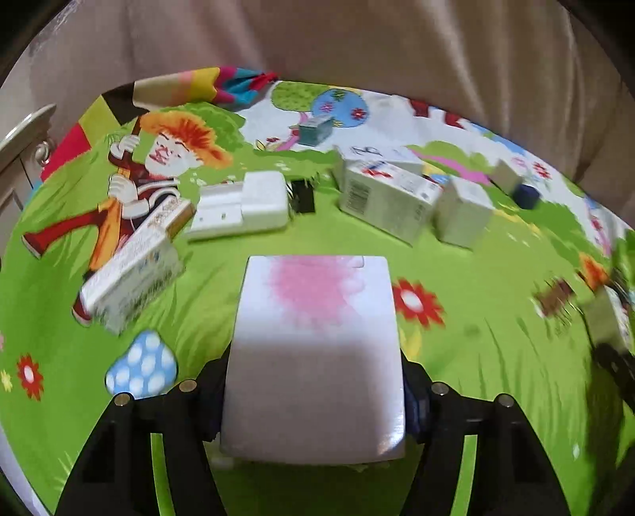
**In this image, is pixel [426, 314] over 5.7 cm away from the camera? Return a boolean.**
true

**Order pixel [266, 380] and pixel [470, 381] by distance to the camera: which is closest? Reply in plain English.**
Between pixel [266, 380] and pixel [470, 381], the one closer to the camera is pixel [266, 380].

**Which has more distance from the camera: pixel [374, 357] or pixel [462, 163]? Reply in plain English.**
Ranking pixel [462, 163] and pixel [374, 357] by depth, the farther comes out as pixel [462, 163].

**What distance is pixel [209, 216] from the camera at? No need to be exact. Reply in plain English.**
From the viewpoint of this photo, pixel [209, 216] is 19 cm away.

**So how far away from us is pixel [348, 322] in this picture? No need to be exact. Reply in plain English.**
Measured from the camera, pixel [348, 322] is 10 cm away.

